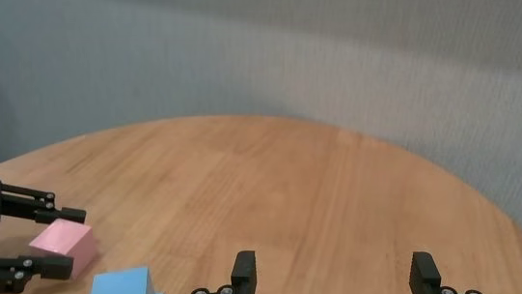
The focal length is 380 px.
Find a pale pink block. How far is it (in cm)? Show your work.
Pixel: (65, 237)
Edges: (47, 227), (91, 260)
Span in pixels = √((91 - 47)² + (260 - 227)²) = 55 px
Real span ≈ 4.1 cm
Depth = focal length × real span / span in pixels = 380 × 4.1 / 55 = 28.3 cm
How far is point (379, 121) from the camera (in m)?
0.50
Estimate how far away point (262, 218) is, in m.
0.36
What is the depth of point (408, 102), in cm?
46.8
